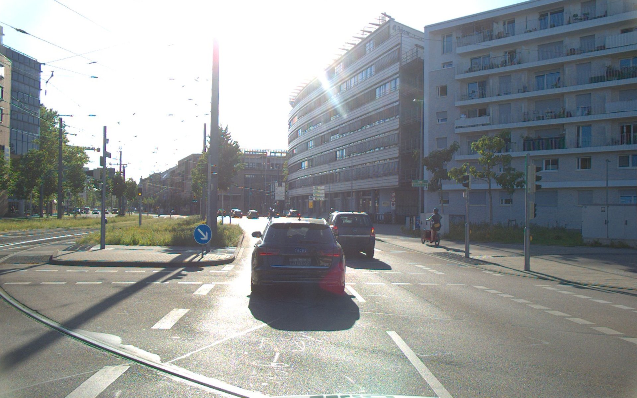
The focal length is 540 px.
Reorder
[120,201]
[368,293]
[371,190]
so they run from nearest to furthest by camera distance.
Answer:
[368,293] < [371,190] < [120,201]

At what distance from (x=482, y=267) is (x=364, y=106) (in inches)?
2285

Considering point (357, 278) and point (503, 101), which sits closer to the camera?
point (357, 278)

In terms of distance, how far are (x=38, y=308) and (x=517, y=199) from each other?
50.6 meters

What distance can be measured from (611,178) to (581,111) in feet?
21.6

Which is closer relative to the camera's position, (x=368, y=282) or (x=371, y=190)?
(x=368, y=282)

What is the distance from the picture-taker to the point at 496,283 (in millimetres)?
13761

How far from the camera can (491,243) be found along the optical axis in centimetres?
2848

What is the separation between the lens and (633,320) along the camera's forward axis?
8390 millimetres

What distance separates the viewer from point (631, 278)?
49.5ft

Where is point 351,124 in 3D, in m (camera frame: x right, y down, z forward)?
(4.02, -10.06, 79.00)

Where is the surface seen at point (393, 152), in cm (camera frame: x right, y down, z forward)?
(857, -508, 6599)

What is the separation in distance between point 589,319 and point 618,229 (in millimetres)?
18393

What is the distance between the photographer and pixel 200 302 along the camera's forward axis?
9.21 metres

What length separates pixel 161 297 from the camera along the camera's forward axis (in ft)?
31.6

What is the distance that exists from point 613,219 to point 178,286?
20.9m

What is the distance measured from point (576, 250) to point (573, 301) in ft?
50.5

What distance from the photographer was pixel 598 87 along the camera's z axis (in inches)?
1905

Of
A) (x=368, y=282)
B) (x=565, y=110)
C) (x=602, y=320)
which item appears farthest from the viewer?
(x=565, y=110)

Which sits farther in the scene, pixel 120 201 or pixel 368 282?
pixel 120 201

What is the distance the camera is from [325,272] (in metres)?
9.35

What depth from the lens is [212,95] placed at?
24.8 m

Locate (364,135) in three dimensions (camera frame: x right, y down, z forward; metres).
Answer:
(5.65, -7.89, 73.86)
